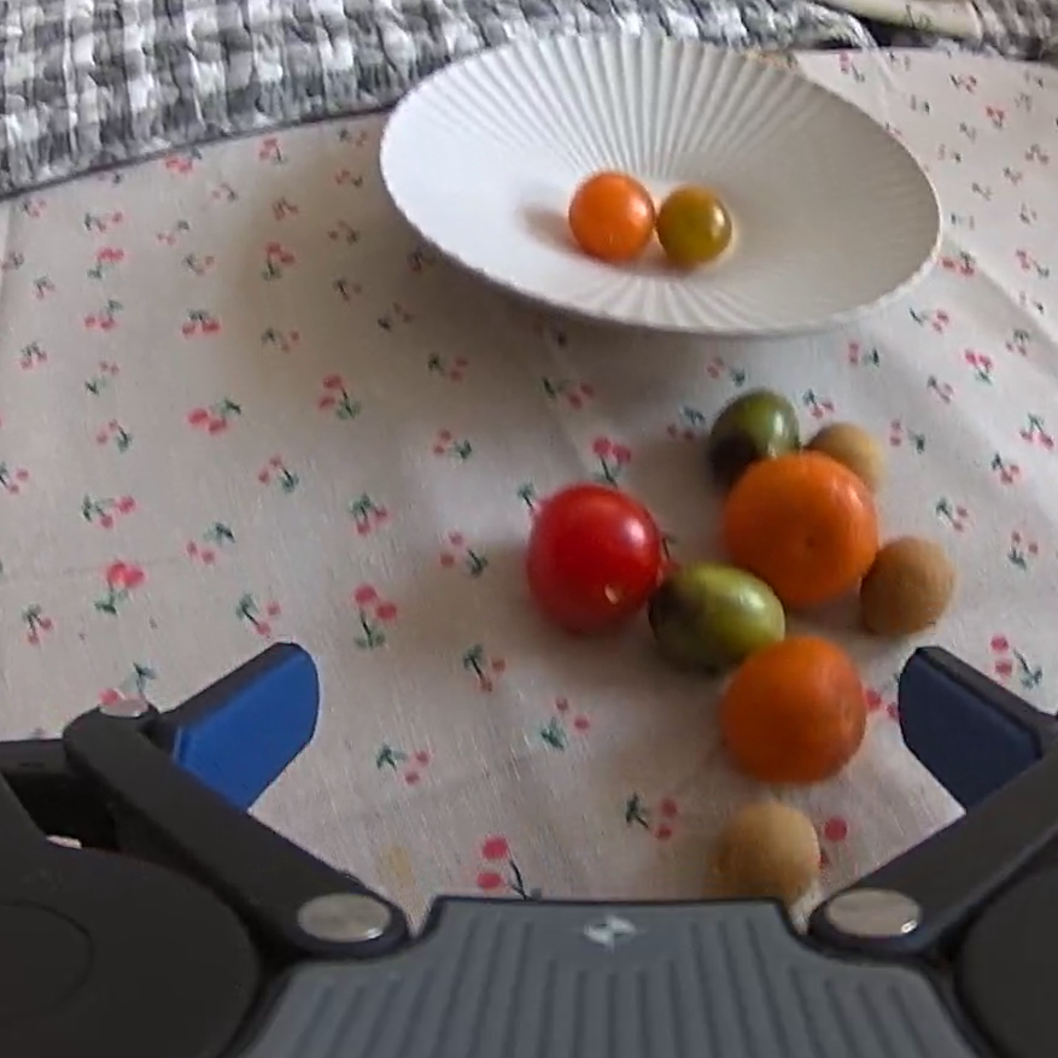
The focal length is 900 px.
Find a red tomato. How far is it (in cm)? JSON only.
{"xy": [595, 554], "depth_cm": 22.3}
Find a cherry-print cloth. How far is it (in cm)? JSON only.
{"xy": [106, 433], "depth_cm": 26.6}
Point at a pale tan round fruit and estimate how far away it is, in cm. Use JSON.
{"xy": [910, 580], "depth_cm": 23.5}
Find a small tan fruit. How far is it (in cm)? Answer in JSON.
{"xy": [849, 444], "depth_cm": 26.3}
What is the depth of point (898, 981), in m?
0.05
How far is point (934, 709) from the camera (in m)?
0.13
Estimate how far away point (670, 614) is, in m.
0.22
